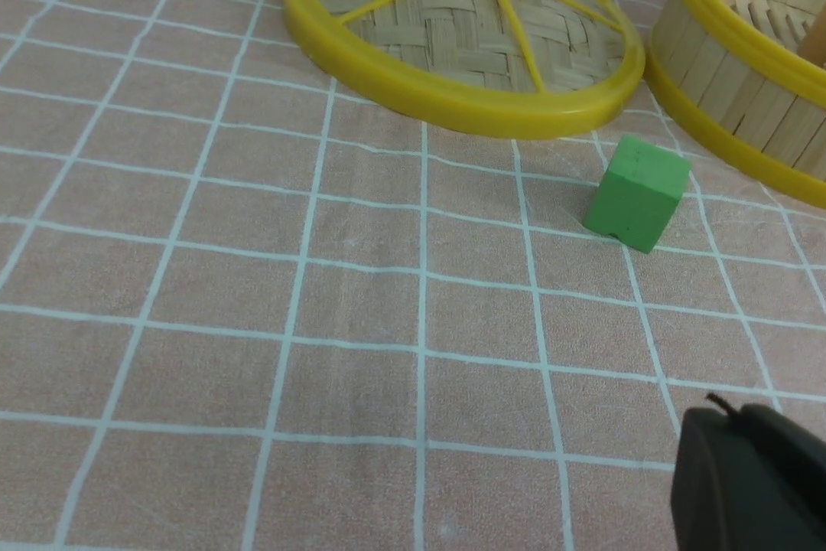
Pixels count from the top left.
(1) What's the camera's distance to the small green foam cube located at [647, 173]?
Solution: It's roughly 13 in from the lens.
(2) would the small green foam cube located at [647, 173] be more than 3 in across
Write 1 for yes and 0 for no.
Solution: 0
